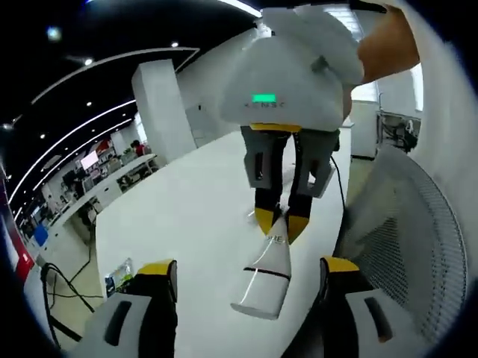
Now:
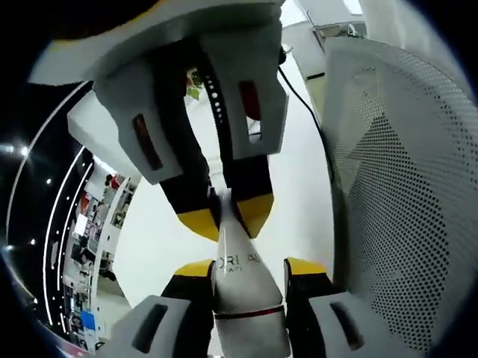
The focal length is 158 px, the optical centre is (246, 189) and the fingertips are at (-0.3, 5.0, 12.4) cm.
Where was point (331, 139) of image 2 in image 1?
[351, 219]
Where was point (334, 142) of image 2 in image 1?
[352, 220]
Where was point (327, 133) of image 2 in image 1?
[349, 214]
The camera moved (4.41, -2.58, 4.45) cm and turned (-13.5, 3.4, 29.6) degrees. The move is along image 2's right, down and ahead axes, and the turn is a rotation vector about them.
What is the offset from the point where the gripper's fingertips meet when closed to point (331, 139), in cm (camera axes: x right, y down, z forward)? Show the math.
Same point in image 1: (351, 219)
Lens distortion: too large to triangulate
Depth ≈ 21.9 cm
Right of the camera ≈ 13.8 cm
Down from the camera ≈ -8.1 cm
Offset = (right, down, depth) − fingertips = (13.8, -8.1, 21.9) − (-0.3, 5.0, 12.4) = (14.1, -13.1, 9.5) cm
Between the fingers? no
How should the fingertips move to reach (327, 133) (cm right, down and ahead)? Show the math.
Same point in image 1: (349, 214)
Lens distortion: too large to triangulate
Depth ≈ 23.5 cm
Right of the camera ≈ 14.0 cm
Down from the camera ≈ -9.6 cm
Offset = (right, down, depth) − fingertips = (14.0, -9.6, 23.5) − (-0.3, 5.0, 12.4) = (14.3, -14.6, 11.1) cm
Between the fingers? no
